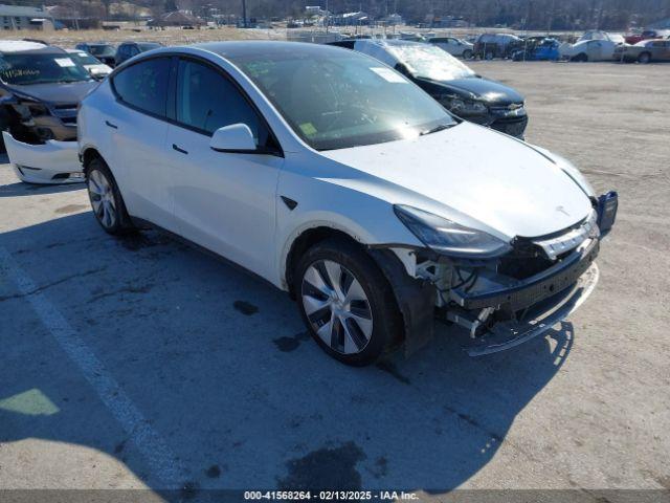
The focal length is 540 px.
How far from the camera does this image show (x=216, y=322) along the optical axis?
374 centimetres

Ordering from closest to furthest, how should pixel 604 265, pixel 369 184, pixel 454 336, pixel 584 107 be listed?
pixel 369 184 < pixel 454 336 < pixel 604 265 < pixel 584 107

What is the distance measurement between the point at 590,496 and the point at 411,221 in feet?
4.81

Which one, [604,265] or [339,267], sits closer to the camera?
[339,267]

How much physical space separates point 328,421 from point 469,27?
282 ft

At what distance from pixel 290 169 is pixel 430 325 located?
1222 millimetres

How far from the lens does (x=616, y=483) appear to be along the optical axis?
95.0 inches

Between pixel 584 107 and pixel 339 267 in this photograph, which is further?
pixel 584 107

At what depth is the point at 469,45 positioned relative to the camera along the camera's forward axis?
39.2 metres

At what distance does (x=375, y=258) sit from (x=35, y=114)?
6.82 metres

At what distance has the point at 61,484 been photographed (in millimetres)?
2453

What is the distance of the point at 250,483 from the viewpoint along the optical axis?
2445 millimetres

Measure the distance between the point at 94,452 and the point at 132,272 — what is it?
6.87ft

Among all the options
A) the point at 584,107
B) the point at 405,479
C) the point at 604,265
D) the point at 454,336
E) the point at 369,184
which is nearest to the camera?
the point at 405,479

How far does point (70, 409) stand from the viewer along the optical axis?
9.54 ft

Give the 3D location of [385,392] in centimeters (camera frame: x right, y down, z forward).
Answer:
(29, 79, 302)

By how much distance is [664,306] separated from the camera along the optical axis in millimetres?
3871

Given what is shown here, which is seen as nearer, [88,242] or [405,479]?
[405,479]

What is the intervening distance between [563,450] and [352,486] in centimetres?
105

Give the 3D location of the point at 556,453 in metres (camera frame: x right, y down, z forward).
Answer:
(1.07, 0.97, 2.59)

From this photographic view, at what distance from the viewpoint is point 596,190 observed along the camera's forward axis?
6496mm

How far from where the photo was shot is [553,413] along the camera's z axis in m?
2.84

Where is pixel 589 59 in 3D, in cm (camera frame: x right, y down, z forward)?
(1602, -1207, 3381)
